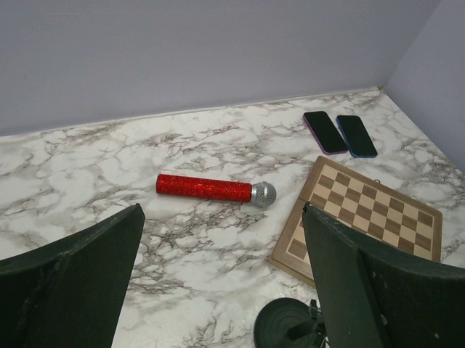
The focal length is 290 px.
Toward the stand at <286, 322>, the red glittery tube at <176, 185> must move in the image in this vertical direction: down.
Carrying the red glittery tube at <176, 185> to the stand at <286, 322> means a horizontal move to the right in the frame.
